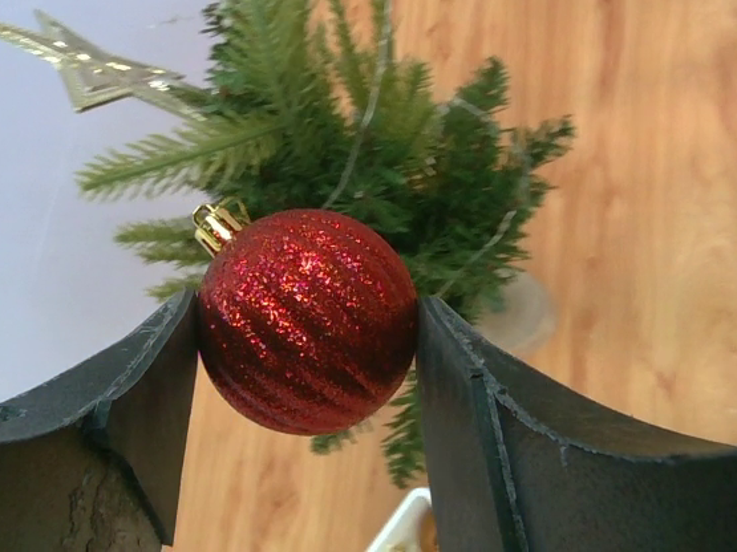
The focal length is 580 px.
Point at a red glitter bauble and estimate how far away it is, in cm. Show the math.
Position in the image: (306, 296)
Opposite edges: (308, 210), (308, 434)
Apparent span = 434 - 210 = 224 px
Real span ≈ 5.3 cm
Depth = focal length * real span / apparent span = 580 * 5.3 / 224 = 13.7 cm
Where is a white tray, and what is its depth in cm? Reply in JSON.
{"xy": [408, 524], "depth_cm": 47.6}
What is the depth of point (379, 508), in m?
0.539
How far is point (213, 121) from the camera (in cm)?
18.4
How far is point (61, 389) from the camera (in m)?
0.085
